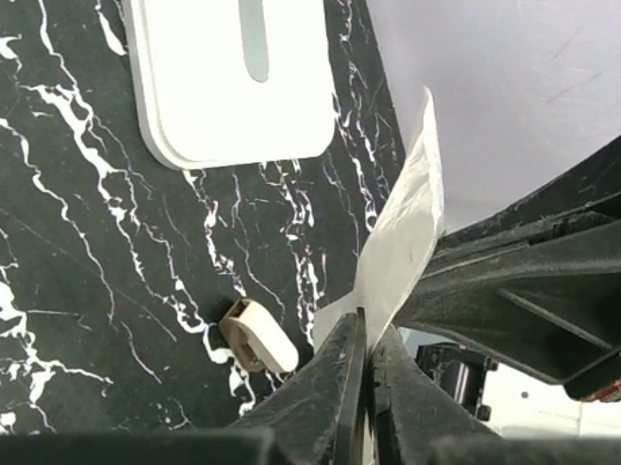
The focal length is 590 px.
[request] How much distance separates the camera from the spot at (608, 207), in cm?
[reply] 15.9
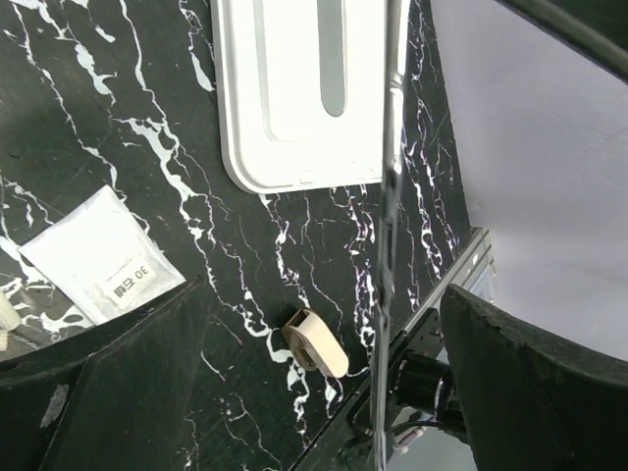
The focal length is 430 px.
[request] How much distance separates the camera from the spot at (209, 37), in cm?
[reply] 29.9
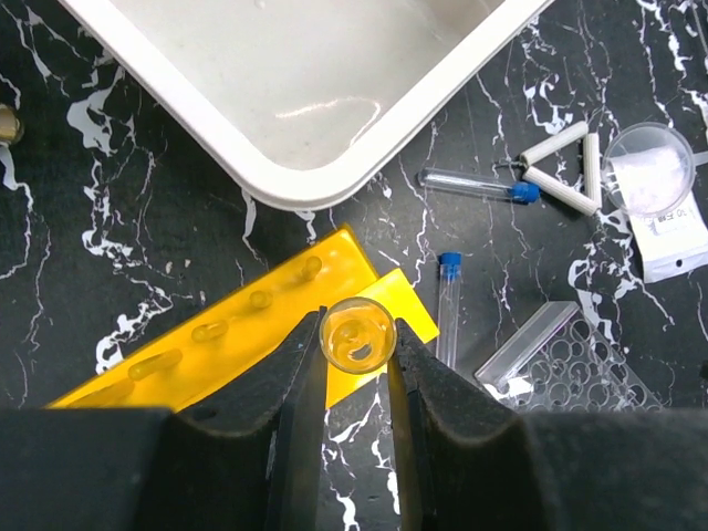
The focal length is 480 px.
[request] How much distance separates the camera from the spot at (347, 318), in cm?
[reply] 13.4
